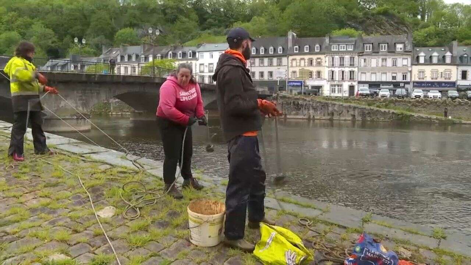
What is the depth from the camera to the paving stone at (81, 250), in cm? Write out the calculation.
Edge pixels: (69, 253), (89, 245)
True size across the line of sight ≈ 19.0 cm
Apparent size = √((89 − 69)² + (253 − 245)²) = 22 px
Focal length ≈ 380 px
Depth = focal length × true size ÷ apparent size = 380 × 19.0 ÷ 22 = 328.2 cm
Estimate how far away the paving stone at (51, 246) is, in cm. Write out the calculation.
Edge pixels: (37, 246), (67, 247)
True size across the line of sight ≈ 26.6 cm
Apparent size = √((67 − 37)² + (247 − 246)²) = 30 px
Depth = focal length × true size ÷ apparent size = 380 × 26.6 ÷ 30 = 336.9 cm
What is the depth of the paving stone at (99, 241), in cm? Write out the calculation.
Edge pixels: (88, 242), (107, 242)
True size across the line of sight ≈ 17.9 cm
Apparent size = 107 − 88 = 19 px
Depth = focal length × true size ÷ apparent size = 380 × 17.9 ÷ 19 = 358.0 cm
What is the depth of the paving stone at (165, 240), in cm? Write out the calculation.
Edge pixels: (157, 240), (176, 238)
True size across the line of sight ≈ 18.6 cm
Apparent size = √((176 − 157)² + (240 − 238)²) = 19 px
Depth = focal length × true size ÷ apparent size = 380 × 18.6 ÷ 19 = 372.0 cm
